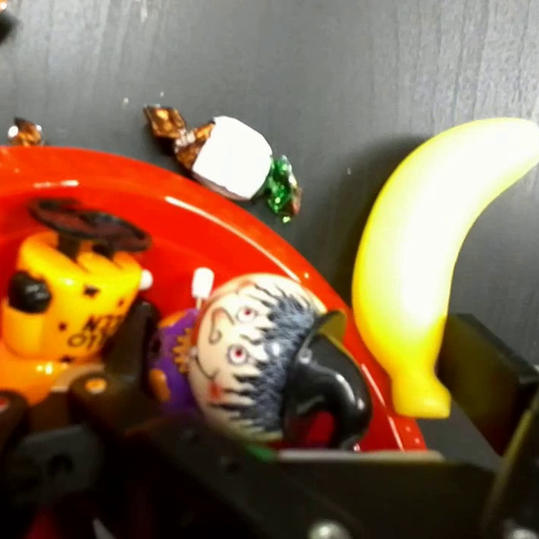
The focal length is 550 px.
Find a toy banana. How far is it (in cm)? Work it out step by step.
Location: (414, 254)
Opposite edges: (387, 373), (481, 119)
Size in pixels = sqrt((481 - 387)**2 + (373 - 119)**2) = 271 px
True size ~ 8.5 cm
Distance from the camera = focal length * true size / size in pixels = 550 * 8.5 / 271 = 17.3 cm
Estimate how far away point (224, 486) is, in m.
0.080
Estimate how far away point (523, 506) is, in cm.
7.4
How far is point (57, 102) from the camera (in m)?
0.166
